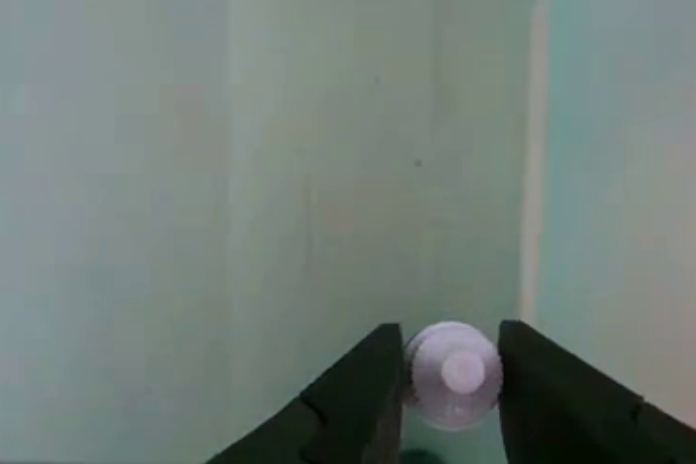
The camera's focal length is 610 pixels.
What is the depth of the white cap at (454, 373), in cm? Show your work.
True size ≈ 1.6 cm
Endpoints: (454, 322), (454, 429)
Size in the image = 429 - 322 = 107 px
Distance from the camera = focal length * true size / size in the image = 610 * 1.6 / 107 = 9.1 cm
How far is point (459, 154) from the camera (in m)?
0.143
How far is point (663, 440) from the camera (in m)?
0.064
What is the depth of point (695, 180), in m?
0.150
